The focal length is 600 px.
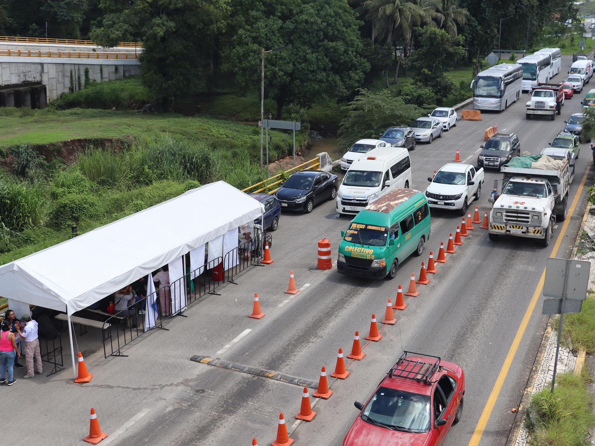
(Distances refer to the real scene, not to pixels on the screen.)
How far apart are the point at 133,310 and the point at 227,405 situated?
492cm

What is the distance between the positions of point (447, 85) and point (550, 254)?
136 ft

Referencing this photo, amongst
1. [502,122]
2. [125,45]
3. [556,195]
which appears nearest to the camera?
[556,195]

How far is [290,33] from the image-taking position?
51.5 meters

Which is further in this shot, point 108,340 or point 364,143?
point 364,143

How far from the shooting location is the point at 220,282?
62.5ft

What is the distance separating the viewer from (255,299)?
16539 millimetres

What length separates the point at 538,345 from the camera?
1444 cm

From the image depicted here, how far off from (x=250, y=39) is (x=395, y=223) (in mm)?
35568

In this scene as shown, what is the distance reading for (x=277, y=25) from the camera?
5040cm

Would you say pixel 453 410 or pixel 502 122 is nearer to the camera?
pixel 453 410

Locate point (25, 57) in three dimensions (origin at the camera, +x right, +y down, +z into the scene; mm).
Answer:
(-25474, -15495, 55686)

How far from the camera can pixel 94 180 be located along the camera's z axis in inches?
1194

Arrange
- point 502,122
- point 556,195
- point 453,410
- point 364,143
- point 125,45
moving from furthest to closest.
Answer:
point 125,45
point 502,122
point 364,143
point 556,195
point 453,410

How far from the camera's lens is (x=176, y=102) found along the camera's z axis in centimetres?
6135

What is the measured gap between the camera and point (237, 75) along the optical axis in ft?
170

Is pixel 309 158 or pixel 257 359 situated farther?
pixel 309 158

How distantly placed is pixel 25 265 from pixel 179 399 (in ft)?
15.9

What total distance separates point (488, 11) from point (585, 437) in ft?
212

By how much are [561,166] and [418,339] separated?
12.3m

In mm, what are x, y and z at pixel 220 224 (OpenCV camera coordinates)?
(-2388, 39, 18373)

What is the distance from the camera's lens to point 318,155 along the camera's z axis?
1289 inches

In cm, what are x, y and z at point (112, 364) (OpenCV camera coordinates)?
(-441, 337, 1422)
